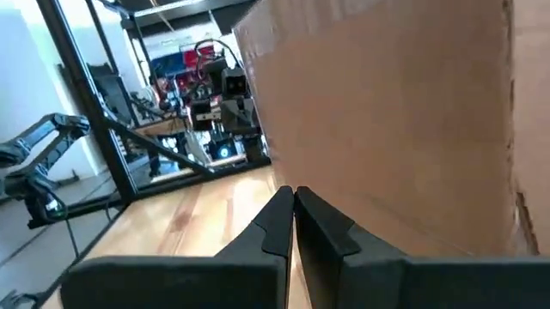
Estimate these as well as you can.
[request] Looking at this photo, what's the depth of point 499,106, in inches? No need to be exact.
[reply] 3 inches.
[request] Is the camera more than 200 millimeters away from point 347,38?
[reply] No.
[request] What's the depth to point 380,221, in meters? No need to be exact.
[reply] 0.14 meters.
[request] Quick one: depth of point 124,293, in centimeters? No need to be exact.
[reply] 3 centimeters.
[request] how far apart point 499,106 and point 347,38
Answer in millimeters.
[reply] 67 millimeters.
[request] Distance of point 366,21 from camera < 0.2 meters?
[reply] Yes.
